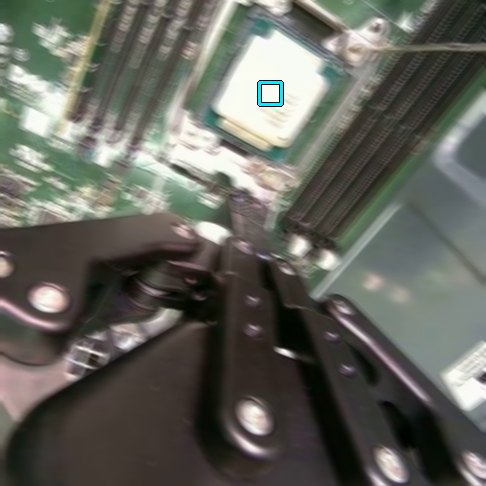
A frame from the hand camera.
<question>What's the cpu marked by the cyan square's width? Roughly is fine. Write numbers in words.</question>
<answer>four centimetres</answer>
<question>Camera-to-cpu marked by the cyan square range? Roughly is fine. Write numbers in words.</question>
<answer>nineteen centimetres</answer>
